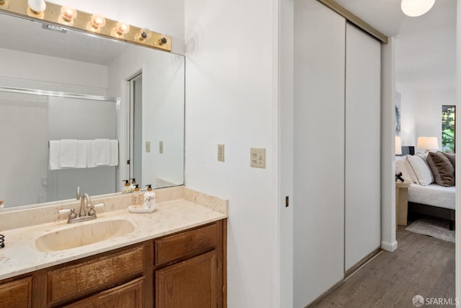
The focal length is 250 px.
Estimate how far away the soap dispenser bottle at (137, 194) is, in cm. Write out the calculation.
Endpoints: (137, 184), (136, 208)
Physical size ≈ 16.3 cm
Size in pixels = √((137 - 136)² + (208 - 184)²) = 24 px
Distance from the camera = focal length × physical size / size in pixels = 250 × 16.3 / 24 = 169.8 cm
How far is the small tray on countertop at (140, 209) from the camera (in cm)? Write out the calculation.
Endpoints: (127, 209), (155, 210)
Physical size ≈ 18.3 cm
Size in pixels = √((155 - 127)² + (210 - 209)²) = 28 px
Distance from the camera = focal length × physical size / size in pixels = 250 × 18.3 / 28 = 163.4 cm
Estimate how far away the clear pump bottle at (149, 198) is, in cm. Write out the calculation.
Endpoints: (149, 184), (149, 208)
Physical size ≈ 16.3 cm
Size in pixels = 208 - 184 = 24 px
Distance from the camera = focal length × physical size / size in pixels = 250 × 16.3 / 24 = 169.8 cm
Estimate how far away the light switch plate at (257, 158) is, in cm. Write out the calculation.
Endpoints: (257, 147), (257, 168)
Physical size ≈ 11.4 cm
Size in pixels = 168 - 147 = 21 px
Distance from the camera = focal length × physical size / size in pixels = 250 × 11.4 / 21 = 135.7 cm
